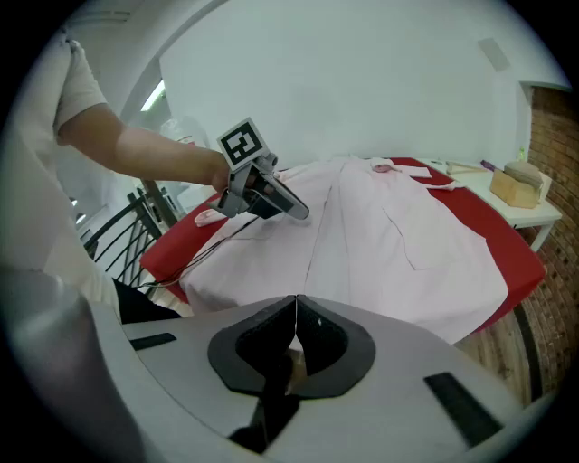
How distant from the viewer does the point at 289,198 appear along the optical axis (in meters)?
0.22

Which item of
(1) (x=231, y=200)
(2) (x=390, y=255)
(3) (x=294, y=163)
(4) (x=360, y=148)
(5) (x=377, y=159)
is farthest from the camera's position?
(3) (x=294, y=163)

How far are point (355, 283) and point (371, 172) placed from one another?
456 mm

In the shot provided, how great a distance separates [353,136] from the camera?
0.62 m

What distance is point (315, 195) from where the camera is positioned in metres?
0.37

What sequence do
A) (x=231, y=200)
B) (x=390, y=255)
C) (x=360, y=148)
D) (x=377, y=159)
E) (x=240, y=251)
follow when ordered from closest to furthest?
(x=390, y=255) < (x=231, y=200) < (x=240, y=251) < (x=377, y=159) < (x=360, y=148)

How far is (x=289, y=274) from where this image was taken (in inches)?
7.45

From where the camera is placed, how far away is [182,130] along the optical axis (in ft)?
1.85

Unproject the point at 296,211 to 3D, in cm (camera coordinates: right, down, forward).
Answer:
(0.3, -3.3, 23.2)

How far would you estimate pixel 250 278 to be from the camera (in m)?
0.20

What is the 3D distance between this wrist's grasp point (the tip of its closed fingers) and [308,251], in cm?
11.5

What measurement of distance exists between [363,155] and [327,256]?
2.397ft

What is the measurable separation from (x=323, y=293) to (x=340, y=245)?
8.4cm

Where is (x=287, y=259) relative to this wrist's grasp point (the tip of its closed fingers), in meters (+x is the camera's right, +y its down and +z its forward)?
(-0.005, -0.007, 0.107)

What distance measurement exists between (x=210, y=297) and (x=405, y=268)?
11.30 inches

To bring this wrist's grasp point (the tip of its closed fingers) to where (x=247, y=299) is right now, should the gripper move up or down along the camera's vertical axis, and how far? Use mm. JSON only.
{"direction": "down", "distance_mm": 42}

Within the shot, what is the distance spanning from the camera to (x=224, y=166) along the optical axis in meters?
0.20

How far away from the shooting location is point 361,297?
13.6 centimetres

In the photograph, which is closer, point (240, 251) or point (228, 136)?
point (228, 136)

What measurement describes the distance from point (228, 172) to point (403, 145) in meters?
0.87

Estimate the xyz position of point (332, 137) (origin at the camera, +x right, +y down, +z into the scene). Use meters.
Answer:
(0.206, -0.508, 0.647)

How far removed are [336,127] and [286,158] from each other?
337mm

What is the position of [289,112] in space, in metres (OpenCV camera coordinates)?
(-0.030, -0.642, 0.611)

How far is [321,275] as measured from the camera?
17.6 centimetres

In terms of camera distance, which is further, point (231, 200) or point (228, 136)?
point (231, 200)

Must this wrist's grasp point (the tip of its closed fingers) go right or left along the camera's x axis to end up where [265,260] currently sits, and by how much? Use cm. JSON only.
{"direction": "left", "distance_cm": 4.1}
